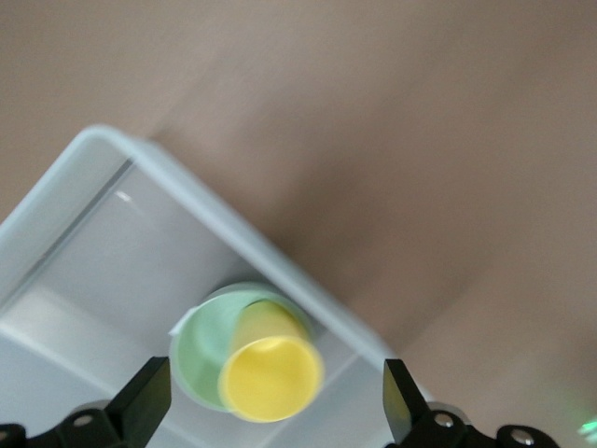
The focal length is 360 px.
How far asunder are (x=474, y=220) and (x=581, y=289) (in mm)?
157

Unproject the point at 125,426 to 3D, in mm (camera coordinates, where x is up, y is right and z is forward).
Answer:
(-63, -56, 113)

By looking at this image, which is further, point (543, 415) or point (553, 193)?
point (543, 415)

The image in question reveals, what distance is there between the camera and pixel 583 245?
1.225ft

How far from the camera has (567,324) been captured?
0.398 m

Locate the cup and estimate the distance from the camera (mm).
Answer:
[270,377], 300 mm

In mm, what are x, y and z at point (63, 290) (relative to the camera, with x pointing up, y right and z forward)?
(-55, -208, 314)

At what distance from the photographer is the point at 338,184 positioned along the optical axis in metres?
0.323

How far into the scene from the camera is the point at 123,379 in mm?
348

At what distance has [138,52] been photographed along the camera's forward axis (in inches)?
10.72

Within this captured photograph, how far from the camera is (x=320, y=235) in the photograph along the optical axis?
1.101 ft

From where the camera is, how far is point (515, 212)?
35.6 cm

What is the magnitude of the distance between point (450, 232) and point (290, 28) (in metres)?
0.234

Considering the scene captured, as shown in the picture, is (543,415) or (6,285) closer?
(6,285)

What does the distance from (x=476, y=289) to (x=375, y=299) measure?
109 mm

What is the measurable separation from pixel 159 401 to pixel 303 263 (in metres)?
0.213

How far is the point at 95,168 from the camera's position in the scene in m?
0.247

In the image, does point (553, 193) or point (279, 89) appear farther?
point (553, 193)
